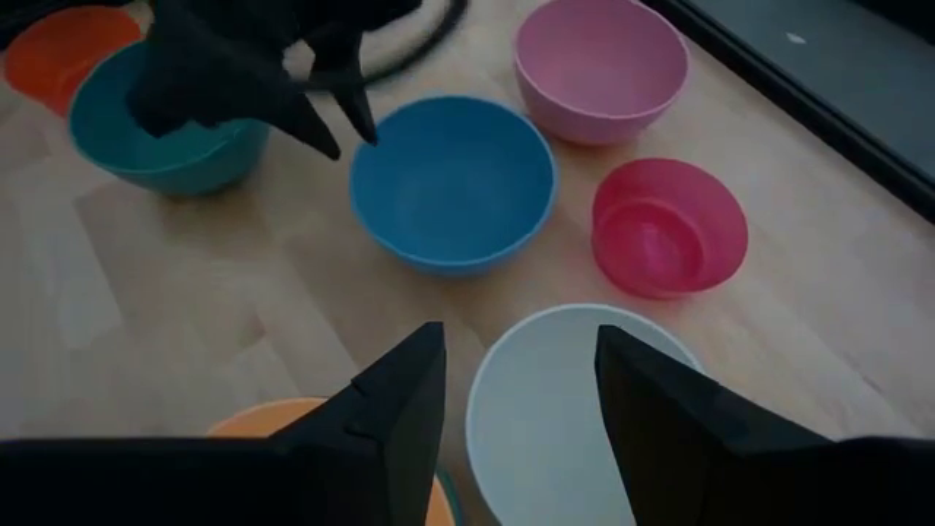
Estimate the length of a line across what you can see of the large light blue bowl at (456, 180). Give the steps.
Actual size ~ 14.5 cm
Edge pixels: (388, 247), (520, 116)
Apparent size = sqrt((520 - 388)**2 + (247 - 116)**2) = 186 px
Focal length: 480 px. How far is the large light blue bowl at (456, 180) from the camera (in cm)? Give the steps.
Depth = focal length * actual size / apparent size = 480 * 14.5 / 186 = 37.4 cm
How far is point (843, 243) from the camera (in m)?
0.411
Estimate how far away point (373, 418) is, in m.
0.065
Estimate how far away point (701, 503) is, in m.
0.063
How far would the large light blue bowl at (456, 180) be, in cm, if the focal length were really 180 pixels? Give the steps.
Depth = focal length * actual size / apparent size = 180 * 14.5 / 186 = 14.0 cm
